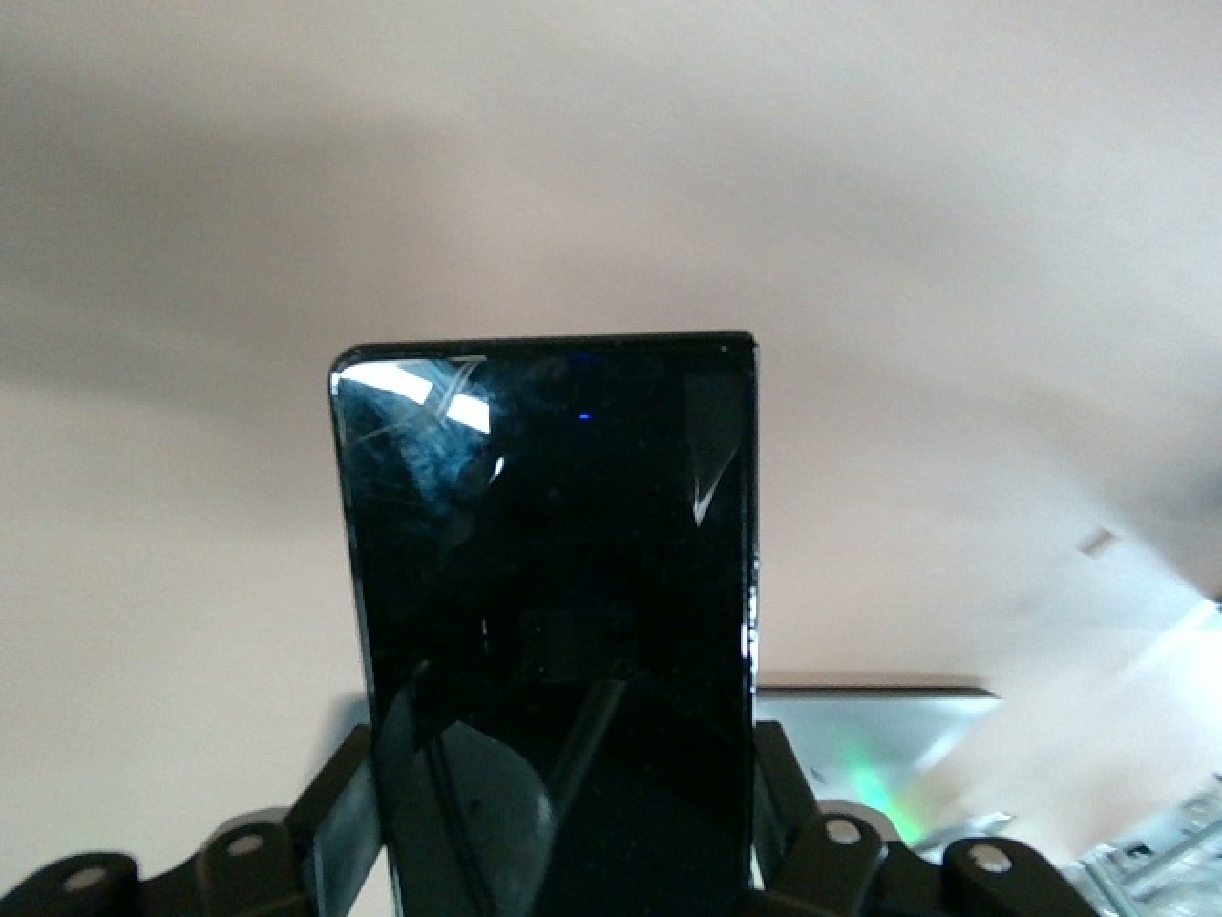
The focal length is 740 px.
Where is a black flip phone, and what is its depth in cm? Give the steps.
Position in the image: (548, 491)
Edge pixels: (362, 628), (753, 624)
Size in pixels = √((753 - 362)² + (628 - 624)²) = 391 px
Physical size ≈ 7.1 cm
Distance from the camera = focal length · physical size / size in pixels = 740 · 7.1 / 391 = 13.4 cm
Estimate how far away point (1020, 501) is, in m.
0.471
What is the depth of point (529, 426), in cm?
12.5
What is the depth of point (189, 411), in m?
0.253
